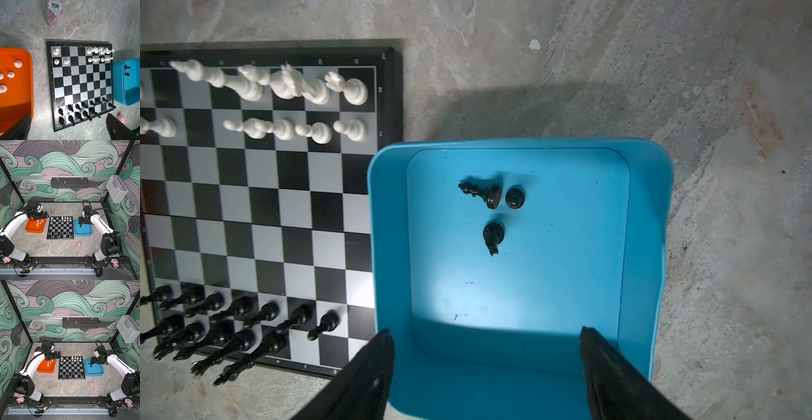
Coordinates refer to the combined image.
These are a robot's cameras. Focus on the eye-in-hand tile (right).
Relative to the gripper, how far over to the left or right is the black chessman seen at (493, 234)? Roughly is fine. 8 mm to the right.
